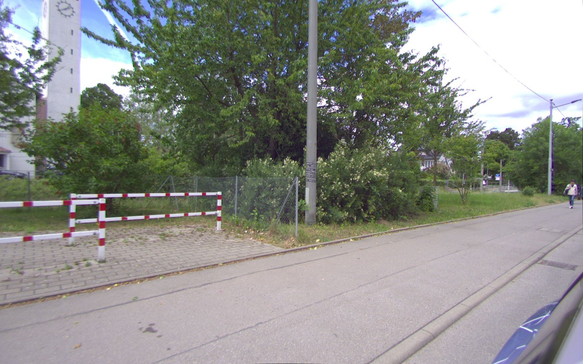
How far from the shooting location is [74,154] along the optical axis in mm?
7681

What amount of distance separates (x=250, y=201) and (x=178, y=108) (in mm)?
6614

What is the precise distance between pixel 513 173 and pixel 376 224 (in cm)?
3408

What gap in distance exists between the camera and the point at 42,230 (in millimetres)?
6796

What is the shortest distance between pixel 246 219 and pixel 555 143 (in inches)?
1238

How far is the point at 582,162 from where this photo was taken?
3068 cm

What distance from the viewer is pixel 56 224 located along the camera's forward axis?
7567mm

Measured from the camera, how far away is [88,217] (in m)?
8.55

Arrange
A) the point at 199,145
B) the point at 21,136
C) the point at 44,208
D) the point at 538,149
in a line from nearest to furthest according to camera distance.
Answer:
the point at 21,136 < the point at 44,208 < the point at 199,145 < the point at 538,149

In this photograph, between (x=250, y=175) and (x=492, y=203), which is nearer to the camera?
(x=250, y=175)

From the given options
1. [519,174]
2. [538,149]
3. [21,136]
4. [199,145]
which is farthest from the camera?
[519,174]

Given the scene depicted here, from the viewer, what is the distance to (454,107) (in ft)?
56.8

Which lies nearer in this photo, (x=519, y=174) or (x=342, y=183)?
(x=342, y=183)

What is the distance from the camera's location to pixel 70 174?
26.8 ft

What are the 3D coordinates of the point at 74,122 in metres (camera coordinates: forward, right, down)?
(7.38, -5.21, -1.32)

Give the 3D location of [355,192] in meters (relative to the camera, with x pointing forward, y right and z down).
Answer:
(9.10, 2.04, 0.39)

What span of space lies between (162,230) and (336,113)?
5261 mm

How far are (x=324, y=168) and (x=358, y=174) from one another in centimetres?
104

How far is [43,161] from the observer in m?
7.91

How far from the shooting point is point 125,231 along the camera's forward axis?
677cm

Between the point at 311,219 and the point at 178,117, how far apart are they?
9.25m

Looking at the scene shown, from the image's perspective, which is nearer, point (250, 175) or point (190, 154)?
point (250, 175)

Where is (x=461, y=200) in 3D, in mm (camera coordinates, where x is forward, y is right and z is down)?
(16407, 9493, 1136)
